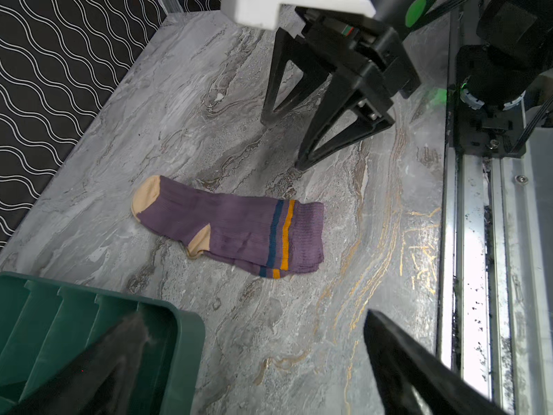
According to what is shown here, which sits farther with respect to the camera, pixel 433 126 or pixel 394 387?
pixel 433 126

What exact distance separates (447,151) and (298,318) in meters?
0.29

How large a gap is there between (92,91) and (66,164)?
0.19 m

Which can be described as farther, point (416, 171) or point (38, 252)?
point (38, 252)

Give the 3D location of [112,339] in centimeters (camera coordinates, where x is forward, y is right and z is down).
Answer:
(7.7, -5.7, 4.3)

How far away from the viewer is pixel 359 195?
0.34 metres

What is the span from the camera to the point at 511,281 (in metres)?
0.27

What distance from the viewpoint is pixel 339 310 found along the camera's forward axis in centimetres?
29.0

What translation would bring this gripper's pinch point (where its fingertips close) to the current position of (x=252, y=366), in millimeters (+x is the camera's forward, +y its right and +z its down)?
(183, -20, 127)

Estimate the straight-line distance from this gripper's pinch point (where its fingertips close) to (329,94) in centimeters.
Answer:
14.3

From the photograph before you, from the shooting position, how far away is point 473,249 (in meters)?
0.29

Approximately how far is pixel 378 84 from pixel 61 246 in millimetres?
526

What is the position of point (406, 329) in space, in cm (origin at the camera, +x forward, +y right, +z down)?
(27.4, 13.9, 12.2)

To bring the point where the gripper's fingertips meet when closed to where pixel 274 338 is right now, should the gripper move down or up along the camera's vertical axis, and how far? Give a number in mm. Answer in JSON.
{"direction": "down", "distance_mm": 100}

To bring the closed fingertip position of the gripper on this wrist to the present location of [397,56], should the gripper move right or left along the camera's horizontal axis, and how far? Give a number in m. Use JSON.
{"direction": "right", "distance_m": 0.087}

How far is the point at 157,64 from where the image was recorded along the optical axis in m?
0.55

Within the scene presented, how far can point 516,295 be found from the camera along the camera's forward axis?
0.27m

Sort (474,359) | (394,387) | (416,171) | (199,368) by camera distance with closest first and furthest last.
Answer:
(394,387), (474,359), (199,368), (416,171)

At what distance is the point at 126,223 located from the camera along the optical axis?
38.4 cm

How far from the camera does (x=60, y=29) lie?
43.9 cm

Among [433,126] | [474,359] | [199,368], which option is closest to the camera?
[474,359]

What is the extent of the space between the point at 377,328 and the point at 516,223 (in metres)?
0.31

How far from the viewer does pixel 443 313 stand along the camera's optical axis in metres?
0.28

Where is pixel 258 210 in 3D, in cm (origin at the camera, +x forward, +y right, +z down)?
(34.8, -3.0, 0.3)

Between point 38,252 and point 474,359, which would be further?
point 38,252

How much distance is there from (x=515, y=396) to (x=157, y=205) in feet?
1.53

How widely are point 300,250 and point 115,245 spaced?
30.8cm
